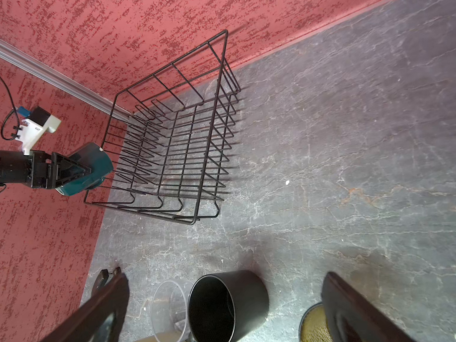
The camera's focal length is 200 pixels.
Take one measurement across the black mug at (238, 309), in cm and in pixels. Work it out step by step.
True size ≈ 11.9 cm
Edge pixels: (188, 316), (268, 306)
Size in the image = √((268 − 188)² + (316 − 306)²) = 81 px
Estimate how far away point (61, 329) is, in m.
0.064
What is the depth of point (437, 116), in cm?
25.1
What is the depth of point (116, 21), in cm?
45.1
